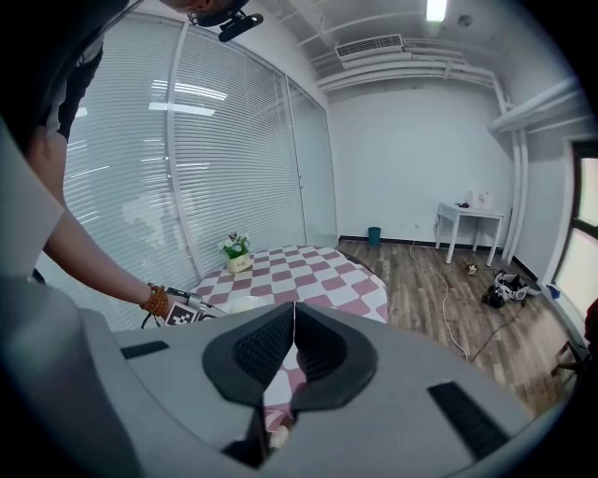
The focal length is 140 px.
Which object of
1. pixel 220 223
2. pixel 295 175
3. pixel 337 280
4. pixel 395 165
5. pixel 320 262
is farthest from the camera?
pixel 395 165

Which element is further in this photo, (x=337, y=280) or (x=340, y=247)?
(x=340, y=247)

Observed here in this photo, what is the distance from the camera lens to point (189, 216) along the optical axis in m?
0.605

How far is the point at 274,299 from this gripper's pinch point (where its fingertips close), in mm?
406

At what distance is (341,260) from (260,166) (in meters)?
0.860

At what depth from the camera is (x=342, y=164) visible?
2289 millimetres

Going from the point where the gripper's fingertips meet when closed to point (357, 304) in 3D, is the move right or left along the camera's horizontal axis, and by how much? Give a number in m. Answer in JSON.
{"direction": "right", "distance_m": 0.192}

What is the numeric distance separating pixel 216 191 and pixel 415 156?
8.912ft

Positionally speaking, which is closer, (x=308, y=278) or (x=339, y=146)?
(x=308, y=278)

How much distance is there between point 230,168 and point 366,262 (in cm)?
196.2

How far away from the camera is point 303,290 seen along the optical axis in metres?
0.492

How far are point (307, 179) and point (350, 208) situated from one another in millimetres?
1282

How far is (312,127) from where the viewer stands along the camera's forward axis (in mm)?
1588

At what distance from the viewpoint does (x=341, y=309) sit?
0.382 meters

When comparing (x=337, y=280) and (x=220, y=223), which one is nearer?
(x=337, y=280)

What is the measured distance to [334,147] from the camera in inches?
87.46

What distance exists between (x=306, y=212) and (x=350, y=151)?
61.80 inches

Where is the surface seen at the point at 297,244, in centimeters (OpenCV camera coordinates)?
(0.7, 8.1, 145.7)

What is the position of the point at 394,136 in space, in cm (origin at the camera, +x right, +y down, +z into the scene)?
(157.3, -160.6, 172.1)

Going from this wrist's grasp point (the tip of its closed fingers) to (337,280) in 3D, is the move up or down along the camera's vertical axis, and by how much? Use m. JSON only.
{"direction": "down", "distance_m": 0.117}

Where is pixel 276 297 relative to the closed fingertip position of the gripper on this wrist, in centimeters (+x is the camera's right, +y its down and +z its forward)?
(-6.7, 16.4, 36.9)

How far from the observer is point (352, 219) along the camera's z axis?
2.540 m

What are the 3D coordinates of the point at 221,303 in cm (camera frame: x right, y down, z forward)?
(-28.0, 25.3, 46.3)

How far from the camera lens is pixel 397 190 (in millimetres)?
2002

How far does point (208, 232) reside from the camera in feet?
2.302

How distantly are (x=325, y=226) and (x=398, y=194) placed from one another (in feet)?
4.546

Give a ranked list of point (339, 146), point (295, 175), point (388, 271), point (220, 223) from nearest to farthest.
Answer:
point (220, 223)
point (295, 175)
point (388, 271)
point (339, 146)
